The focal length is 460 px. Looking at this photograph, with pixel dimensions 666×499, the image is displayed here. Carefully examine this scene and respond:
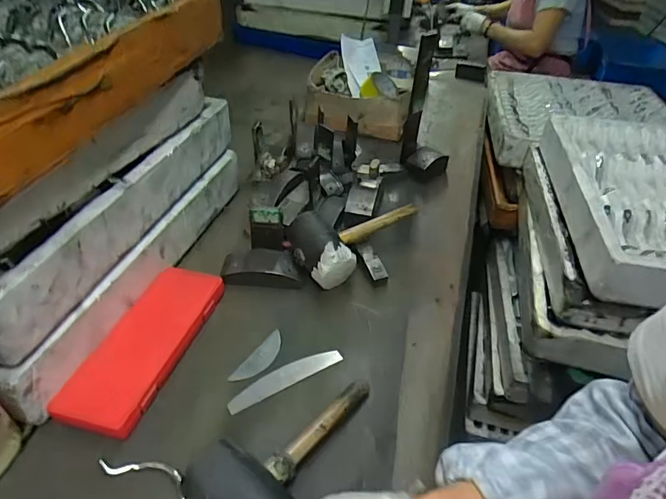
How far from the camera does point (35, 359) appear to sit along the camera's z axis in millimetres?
506

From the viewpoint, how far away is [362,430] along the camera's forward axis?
0.556 meters

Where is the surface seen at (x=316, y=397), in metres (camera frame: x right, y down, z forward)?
(-0.020, 0.187, 0.582)

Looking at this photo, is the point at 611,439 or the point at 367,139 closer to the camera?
the point at 611,439

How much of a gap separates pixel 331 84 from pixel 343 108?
221 millimetres

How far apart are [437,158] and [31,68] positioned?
763 mm

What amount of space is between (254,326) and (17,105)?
454 mm

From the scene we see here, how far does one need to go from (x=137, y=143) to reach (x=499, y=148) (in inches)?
39.98

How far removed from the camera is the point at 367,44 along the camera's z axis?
4.371 feet

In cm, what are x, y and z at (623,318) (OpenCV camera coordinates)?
(49.2, 11.8, 75.8)

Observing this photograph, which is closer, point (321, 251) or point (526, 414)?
point (321, 251)

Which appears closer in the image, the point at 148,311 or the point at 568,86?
the point at 148,311

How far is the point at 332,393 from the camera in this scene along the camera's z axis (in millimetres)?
587

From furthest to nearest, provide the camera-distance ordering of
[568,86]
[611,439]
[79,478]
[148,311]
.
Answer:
[568,86] → [148,311] → [79,478] → [611,439]

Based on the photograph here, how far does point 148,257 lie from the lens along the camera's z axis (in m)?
0.680

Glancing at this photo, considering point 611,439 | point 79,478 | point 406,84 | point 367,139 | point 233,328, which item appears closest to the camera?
point 611,439

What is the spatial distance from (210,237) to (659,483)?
719 millimetres

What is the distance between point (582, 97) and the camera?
5.183 ft

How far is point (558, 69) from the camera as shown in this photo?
198.5 cm

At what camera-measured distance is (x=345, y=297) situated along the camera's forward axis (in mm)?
738

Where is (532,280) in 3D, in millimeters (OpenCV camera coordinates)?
(393, 61, 889)

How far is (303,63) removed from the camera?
1.646 meters

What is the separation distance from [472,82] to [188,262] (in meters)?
1.281
